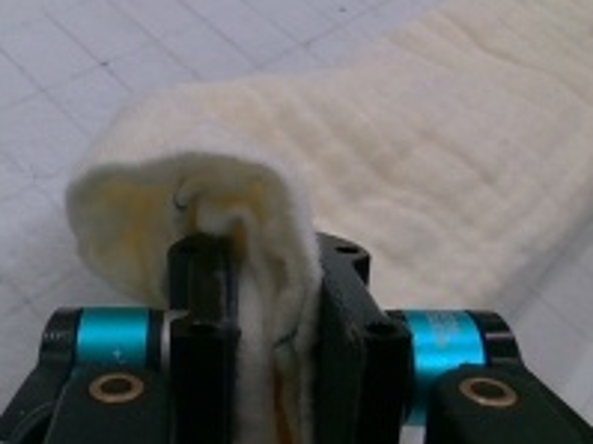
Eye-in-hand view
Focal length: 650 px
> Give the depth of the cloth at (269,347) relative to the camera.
roughly 9.3 cm
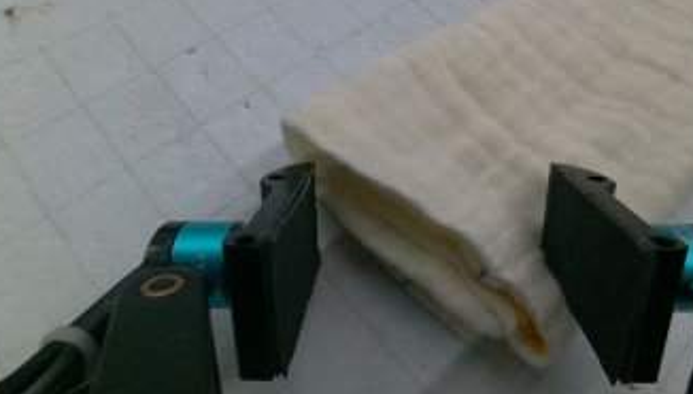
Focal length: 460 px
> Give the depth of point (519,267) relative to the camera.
roughly 8.6 cm
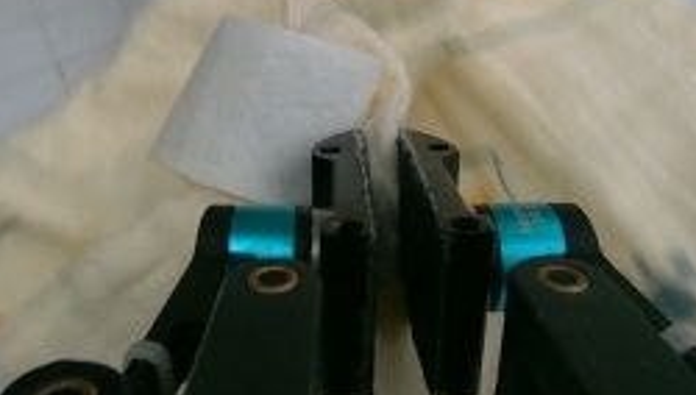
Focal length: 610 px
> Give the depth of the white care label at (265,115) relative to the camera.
roughly 14.1 cm
